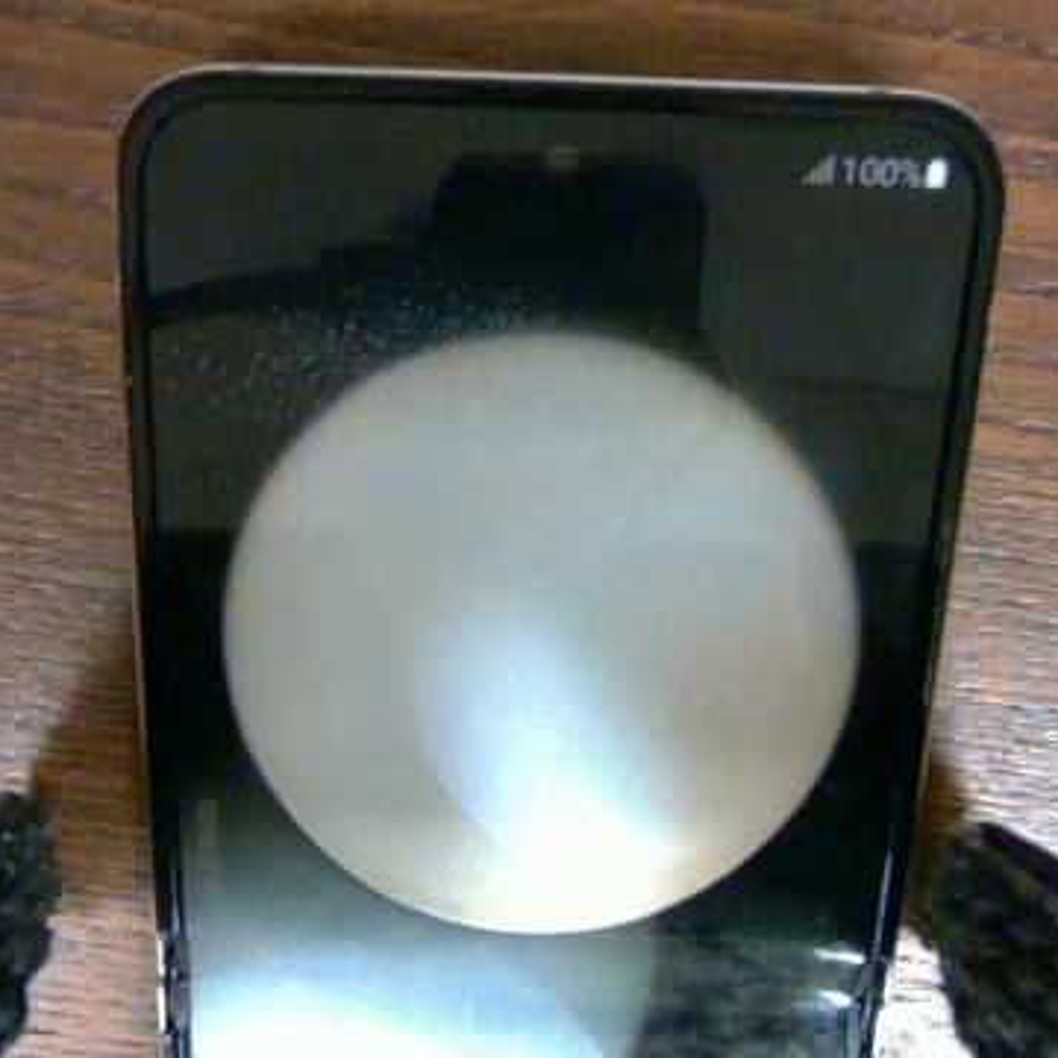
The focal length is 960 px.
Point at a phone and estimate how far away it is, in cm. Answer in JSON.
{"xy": [518, 295], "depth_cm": 8.1}
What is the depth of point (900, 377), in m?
0.082
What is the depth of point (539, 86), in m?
0.077
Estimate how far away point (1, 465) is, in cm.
9.1
